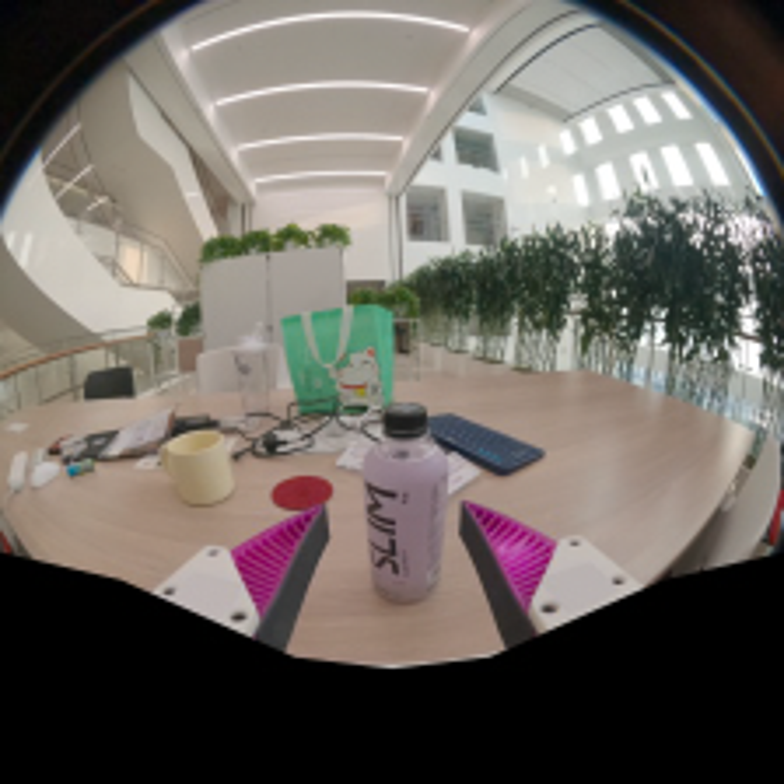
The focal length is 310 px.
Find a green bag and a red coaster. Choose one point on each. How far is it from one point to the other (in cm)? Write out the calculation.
Green bag: at (341, 355), depth ~ 72.3 cm
Red coaster: at (299, 495), depth ~ 40.0 cm
Offset in the image plane ~ 23.2 cm
Depth offset = 72.3 - 40.0 = 32.3 cm
Distance = sqrt(offset in the image plane**2 + depth offset**2) = sqrt(23.2**2 + 32.3**2) = 39.8 cm
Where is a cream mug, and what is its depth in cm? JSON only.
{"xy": [201, 463], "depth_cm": 34.3}
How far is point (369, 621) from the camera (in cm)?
19.9
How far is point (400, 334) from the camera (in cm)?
344.2
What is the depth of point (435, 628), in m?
0.19
